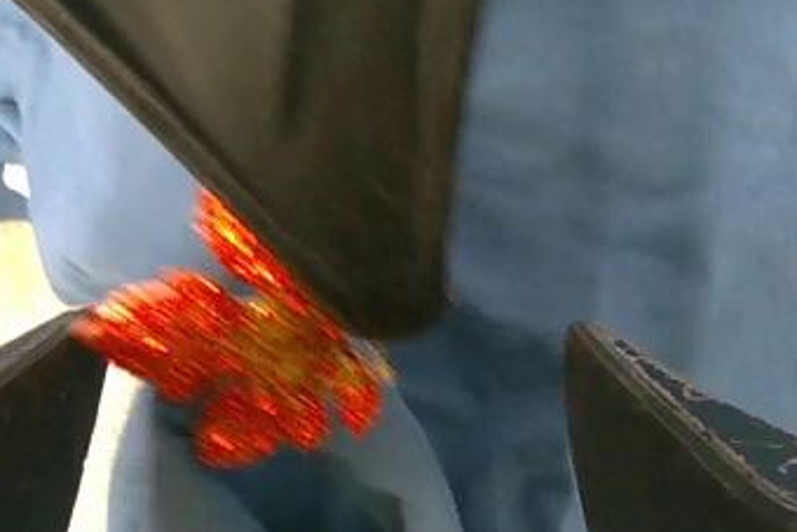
Input: Should someone behind the camera, looking the same way, grab the red-orange sparkly brooch with their right or left hand if they want to reach across their body?
Output: right
Input: Which direction, left or right, would you tug the red-orange sparkly brooch to get it farther from the middle of the image?
Output: left
